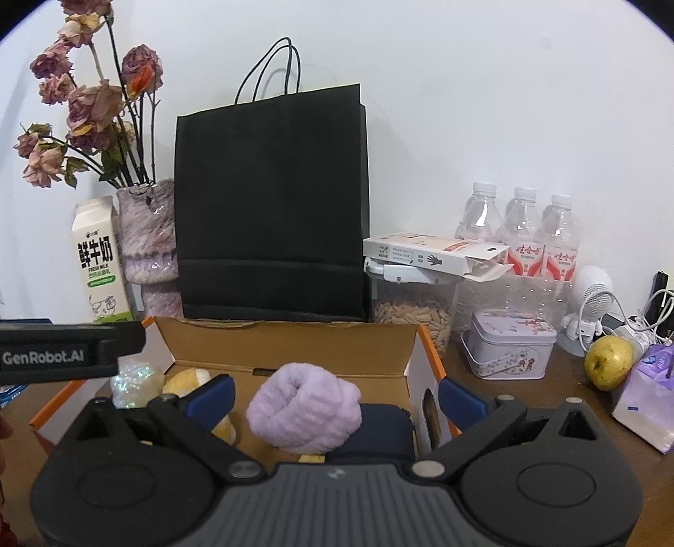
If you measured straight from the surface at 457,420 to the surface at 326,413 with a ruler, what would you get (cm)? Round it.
11
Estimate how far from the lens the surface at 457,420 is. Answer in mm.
111
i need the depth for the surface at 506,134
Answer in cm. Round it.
35
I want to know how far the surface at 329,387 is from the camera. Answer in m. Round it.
0.21
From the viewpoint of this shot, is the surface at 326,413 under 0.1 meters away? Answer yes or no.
No
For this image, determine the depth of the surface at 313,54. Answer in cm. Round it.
36
